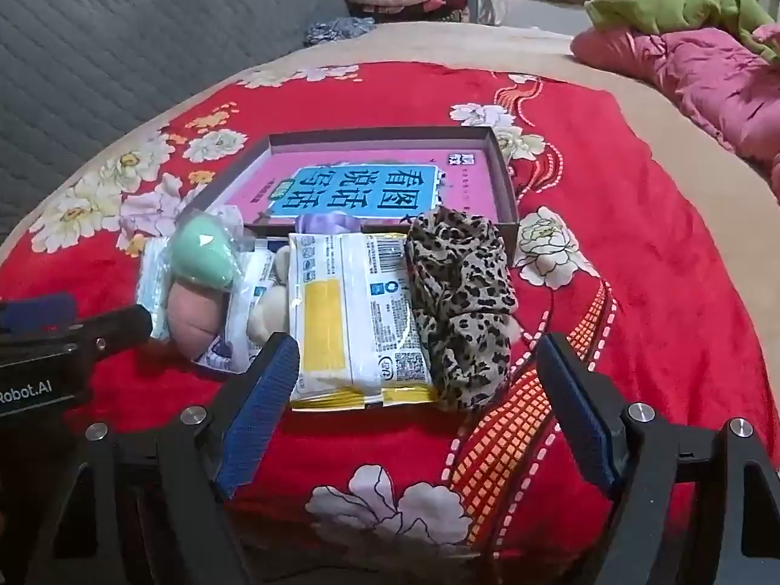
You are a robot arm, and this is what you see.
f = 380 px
- the leopard-print cloth - width: 0.06 metres
